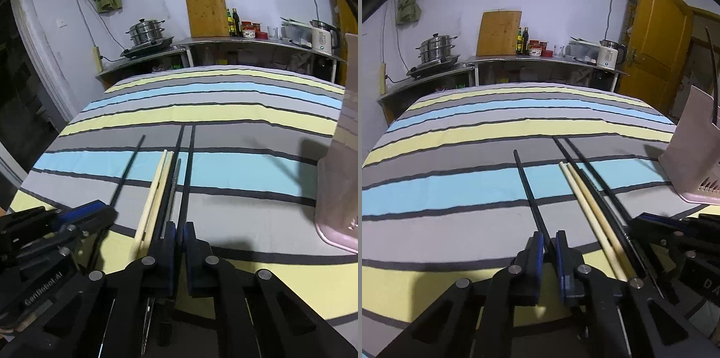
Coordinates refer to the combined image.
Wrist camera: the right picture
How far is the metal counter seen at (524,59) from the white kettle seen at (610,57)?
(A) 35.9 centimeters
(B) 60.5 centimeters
(B)

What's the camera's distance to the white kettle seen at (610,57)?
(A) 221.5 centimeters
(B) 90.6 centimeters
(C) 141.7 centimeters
(B)

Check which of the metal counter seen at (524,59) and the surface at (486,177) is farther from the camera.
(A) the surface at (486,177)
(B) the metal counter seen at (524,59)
(B)

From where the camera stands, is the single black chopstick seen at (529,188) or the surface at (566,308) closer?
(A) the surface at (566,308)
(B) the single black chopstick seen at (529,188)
(A)

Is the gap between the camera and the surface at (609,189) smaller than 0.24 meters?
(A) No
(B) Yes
(B)

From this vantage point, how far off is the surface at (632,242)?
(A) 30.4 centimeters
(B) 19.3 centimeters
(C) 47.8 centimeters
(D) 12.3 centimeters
(D)

